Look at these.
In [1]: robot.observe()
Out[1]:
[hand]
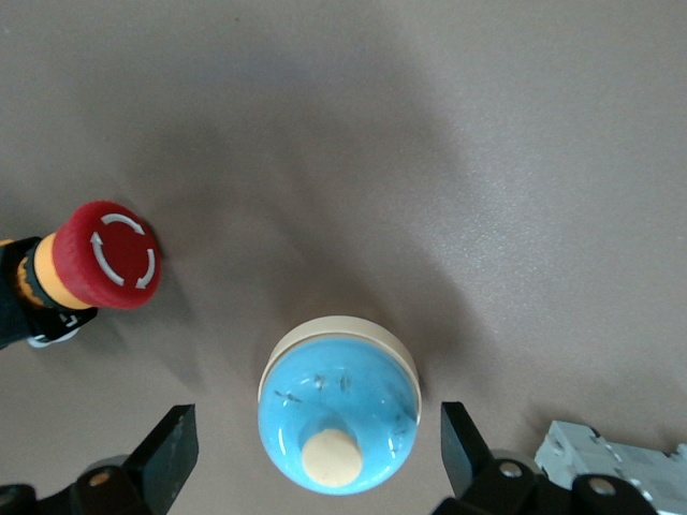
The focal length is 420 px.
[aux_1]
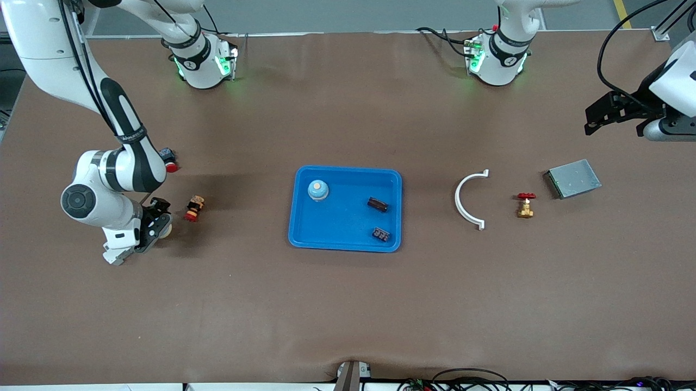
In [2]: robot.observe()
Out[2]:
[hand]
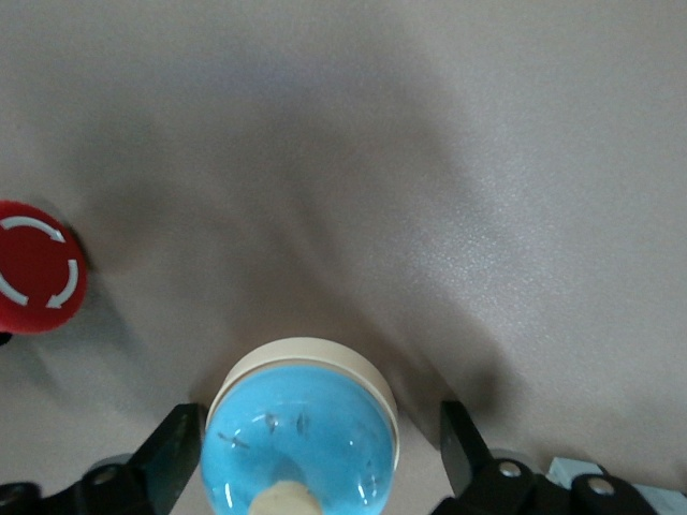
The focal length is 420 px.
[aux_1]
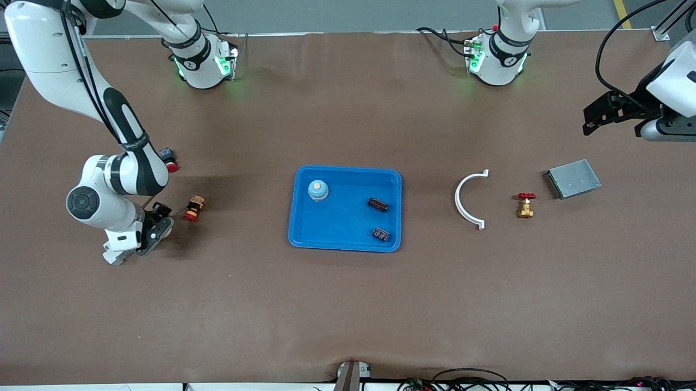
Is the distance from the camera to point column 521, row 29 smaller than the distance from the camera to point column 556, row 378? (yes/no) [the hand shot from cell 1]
Yes.

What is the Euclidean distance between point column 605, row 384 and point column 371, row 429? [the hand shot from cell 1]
About 99 millimetres.

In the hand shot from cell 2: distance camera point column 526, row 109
About 119 millimetres.

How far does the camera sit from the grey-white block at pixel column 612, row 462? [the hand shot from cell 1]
About 149 millimetres.

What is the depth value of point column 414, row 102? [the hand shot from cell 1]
About 141 millimetres.

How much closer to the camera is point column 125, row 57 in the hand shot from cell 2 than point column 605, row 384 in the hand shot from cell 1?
45 millimetres.

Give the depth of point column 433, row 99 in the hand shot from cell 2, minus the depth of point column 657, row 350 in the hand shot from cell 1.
-40 millimetres.

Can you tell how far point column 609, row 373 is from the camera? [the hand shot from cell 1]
About 163 millimetres.

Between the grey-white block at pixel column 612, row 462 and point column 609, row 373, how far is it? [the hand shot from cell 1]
About 32 millimetres.

